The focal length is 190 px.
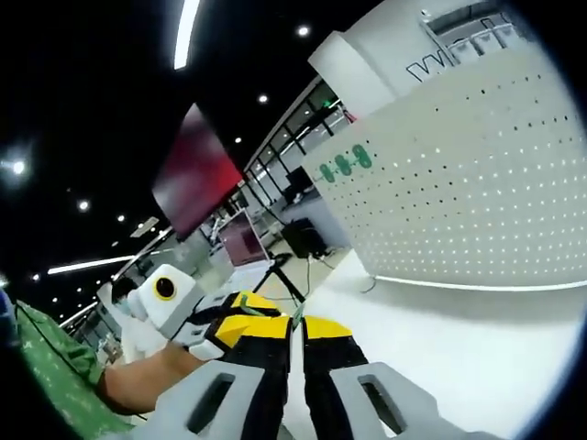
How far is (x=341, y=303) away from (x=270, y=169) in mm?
5478

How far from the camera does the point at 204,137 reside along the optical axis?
0.540 m

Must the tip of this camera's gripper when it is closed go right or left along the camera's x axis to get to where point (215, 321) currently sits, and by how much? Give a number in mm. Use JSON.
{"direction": "left", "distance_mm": 79}

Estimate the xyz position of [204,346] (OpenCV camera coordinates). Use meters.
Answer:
(-0.076, 0.099, 0.126)

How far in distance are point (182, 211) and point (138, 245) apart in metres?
6.362

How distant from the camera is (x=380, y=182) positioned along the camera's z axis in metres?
0.310

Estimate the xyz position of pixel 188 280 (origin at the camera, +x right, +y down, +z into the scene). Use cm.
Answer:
(-12.6, 6.3, 19.5)

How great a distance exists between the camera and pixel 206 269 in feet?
19.553

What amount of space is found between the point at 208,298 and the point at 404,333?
35.1 cm

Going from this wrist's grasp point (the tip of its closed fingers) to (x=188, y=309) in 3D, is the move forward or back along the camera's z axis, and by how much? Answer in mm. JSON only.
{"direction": "forward", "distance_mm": 51}

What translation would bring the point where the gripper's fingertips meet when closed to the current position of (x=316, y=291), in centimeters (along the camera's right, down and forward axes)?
(5.6, 16.1, 49.0)

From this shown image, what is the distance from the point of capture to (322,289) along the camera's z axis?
0.615 metres

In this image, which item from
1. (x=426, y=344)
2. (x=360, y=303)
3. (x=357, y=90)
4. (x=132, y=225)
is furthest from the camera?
(x=132, y=225)

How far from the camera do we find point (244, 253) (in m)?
0.863

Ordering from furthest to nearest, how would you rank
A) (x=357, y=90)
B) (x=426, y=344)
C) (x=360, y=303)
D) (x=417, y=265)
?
(x=357, y=90)
(x=360, y=303)
(x=417, y=265)
(x=426, y=344)

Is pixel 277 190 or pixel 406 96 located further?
pixel 277 190

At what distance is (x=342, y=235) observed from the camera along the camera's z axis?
2411 mm

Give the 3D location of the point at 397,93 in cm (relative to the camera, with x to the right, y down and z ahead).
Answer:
(130.1, -172.9, 180.7)

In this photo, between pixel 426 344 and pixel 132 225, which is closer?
pixel 426 344

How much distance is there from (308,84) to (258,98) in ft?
3.385

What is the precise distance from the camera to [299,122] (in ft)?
13.010

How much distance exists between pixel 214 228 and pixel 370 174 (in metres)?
5.094

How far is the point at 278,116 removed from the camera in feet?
13.526

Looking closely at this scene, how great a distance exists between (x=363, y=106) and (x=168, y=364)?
2822mm

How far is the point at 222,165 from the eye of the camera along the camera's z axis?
567mm

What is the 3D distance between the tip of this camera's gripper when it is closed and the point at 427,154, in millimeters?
247

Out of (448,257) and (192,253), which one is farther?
(192,253)
